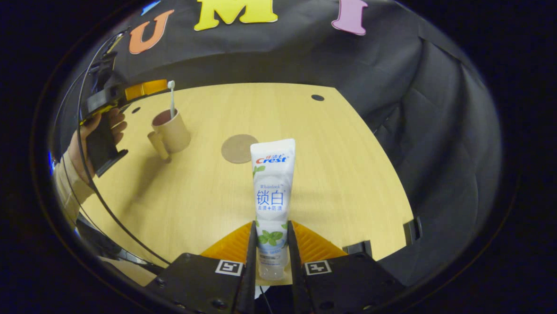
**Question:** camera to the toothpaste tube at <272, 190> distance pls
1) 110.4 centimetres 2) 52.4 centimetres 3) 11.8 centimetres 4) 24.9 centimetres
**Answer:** 3

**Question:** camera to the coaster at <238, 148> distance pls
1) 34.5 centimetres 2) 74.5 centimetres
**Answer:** 1

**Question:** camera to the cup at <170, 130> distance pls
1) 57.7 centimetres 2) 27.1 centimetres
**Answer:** 2

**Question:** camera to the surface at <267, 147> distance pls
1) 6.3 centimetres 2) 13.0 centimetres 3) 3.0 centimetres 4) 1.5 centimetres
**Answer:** 2

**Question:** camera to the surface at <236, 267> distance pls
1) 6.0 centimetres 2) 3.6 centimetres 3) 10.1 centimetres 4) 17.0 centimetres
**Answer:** 1

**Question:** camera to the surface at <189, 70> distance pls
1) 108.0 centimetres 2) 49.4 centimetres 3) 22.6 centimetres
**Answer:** 2

